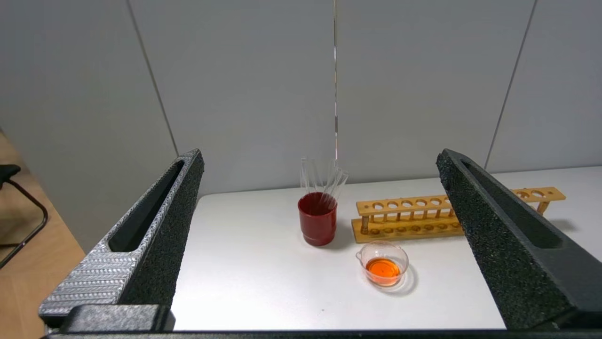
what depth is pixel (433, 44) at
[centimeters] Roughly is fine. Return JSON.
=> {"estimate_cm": 64}
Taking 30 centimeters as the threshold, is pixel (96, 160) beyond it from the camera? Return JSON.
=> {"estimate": true}
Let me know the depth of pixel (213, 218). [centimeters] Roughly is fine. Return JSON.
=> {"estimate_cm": 75}
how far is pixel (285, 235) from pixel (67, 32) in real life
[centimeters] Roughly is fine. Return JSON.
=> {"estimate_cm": 62}
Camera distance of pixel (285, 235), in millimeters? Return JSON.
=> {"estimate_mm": 683}
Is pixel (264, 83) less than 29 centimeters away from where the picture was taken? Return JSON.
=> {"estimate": false}
